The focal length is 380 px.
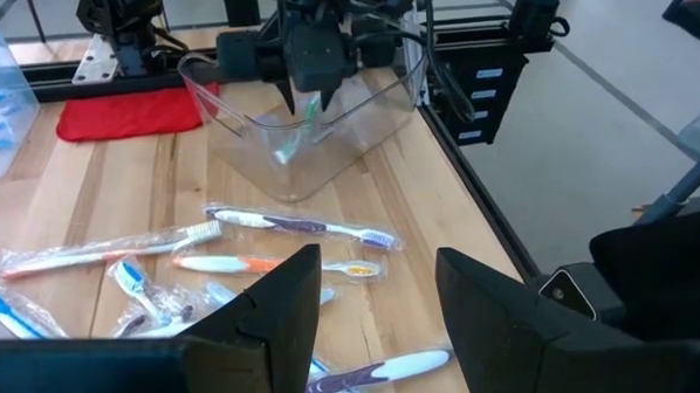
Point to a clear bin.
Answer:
(354,133)

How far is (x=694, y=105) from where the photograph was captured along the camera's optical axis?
2021 mm

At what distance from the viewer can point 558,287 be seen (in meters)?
0.295

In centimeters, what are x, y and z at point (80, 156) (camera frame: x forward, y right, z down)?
(42.7, -31.0, -4.6)

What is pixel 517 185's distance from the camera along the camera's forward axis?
1598mm

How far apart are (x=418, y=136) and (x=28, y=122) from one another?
477 millimetres

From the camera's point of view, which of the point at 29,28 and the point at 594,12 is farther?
the point at 594,12

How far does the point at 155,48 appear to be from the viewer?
1.641ft

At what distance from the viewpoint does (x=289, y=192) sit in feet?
1.245

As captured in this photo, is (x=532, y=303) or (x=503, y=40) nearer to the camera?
(x=532, y=303)

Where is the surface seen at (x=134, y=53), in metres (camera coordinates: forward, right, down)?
(0.481, -0.279, -0.185)

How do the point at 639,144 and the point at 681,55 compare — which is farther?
the point at 681,55

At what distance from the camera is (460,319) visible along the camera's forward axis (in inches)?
3.49

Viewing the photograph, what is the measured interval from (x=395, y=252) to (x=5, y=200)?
15.69 inches

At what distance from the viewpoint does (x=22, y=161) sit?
0.416 m

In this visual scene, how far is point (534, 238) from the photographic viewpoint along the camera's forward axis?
1418 millimetres

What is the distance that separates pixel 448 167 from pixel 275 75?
0.711 ft

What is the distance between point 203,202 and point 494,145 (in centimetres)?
160.5
